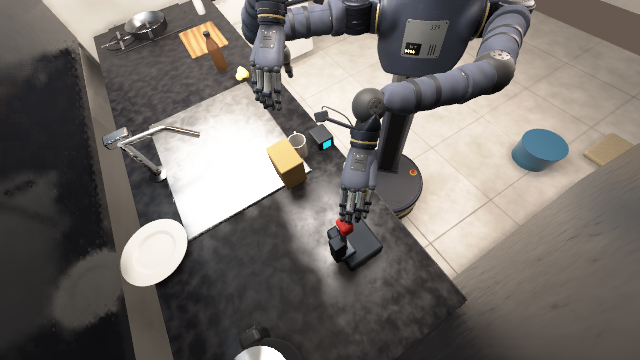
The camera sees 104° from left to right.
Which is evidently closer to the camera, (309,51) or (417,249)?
(417,249)

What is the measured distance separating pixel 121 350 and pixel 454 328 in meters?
0.949

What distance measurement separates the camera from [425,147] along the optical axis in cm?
220.1

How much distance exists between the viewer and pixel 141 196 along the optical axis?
44.62 inches

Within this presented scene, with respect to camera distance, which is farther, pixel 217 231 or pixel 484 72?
pixel 217 231

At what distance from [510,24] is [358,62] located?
94.93 inches

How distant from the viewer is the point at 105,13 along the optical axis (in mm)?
1826

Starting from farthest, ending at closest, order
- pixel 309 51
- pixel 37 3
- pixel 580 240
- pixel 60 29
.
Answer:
pixel 309 51
pixel 60 29
pixel 37 3
pixel 580 240

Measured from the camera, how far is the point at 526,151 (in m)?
1.909

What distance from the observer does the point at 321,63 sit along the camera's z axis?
290.1 cm

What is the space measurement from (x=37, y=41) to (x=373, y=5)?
167.9cm

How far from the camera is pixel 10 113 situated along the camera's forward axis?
85.8cm

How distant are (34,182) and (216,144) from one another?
613 mm

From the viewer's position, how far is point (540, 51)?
2.672 meters

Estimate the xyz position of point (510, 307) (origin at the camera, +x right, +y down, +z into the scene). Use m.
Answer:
(0.384, 0.257, 0.510)

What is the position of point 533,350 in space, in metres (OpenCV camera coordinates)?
(0.273, 0.218, 0.323)

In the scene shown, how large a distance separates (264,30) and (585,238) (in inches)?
33.95

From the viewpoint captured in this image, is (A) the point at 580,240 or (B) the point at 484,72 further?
(A) the point at 580,240

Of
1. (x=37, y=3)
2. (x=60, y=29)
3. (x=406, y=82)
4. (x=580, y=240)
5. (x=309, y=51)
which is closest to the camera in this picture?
(x=406, y=82)

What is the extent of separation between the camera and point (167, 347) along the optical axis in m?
1.240

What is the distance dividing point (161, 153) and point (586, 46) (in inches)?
158.93

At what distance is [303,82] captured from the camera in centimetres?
276.7

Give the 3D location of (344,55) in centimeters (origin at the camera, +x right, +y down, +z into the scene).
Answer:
(28.5, -144.6, 293.6)
